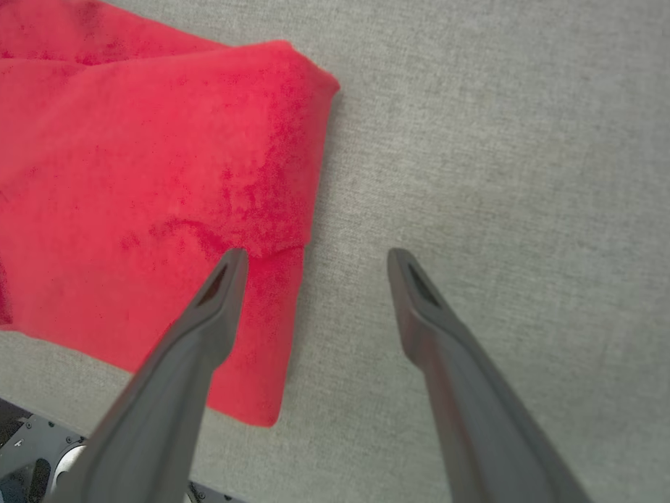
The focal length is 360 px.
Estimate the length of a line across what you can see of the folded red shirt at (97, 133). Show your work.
Real size ≈ 15.3 cm
Edge pixels: (45, 339), (128, 12)
Size in pixels = √((128 − 45)² + (339 − 12)²) = 337 px
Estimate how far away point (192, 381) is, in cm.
7.1
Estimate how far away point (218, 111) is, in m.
0.13
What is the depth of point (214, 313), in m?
0.08
